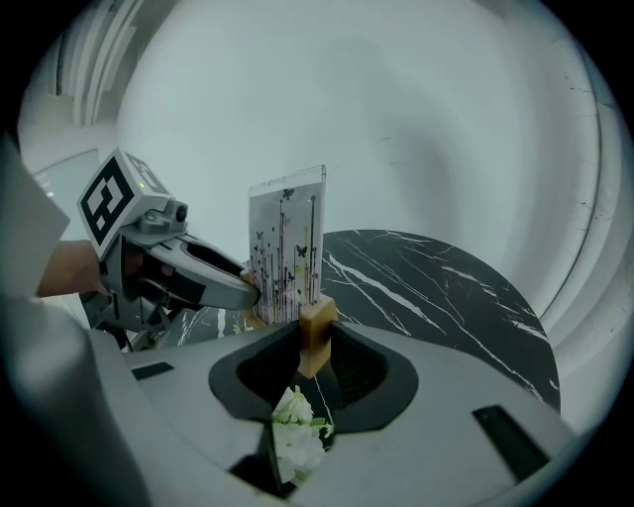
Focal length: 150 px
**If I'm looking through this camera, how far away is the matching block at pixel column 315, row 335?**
about 4.0 in

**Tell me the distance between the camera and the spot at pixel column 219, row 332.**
about 9.8 in

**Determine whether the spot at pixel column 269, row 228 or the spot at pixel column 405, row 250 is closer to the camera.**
the spot at pixel column 269, row 228

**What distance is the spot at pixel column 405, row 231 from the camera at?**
about 18.0 in

